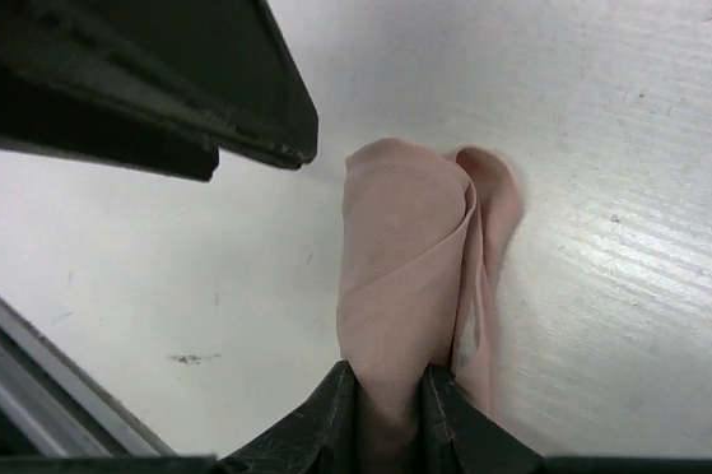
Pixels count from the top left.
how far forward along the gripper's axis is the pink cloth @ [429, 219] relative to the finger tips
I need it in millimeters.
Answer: It's 24 mm.
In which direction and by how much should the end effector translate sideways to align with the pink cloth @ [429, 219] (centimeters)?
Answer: Close to 1.3 cm to the right.
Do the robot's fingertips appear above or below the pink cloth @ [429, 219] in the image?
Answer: The robot's fingertips appear below the pink cloth @ [429, 219] in the image.
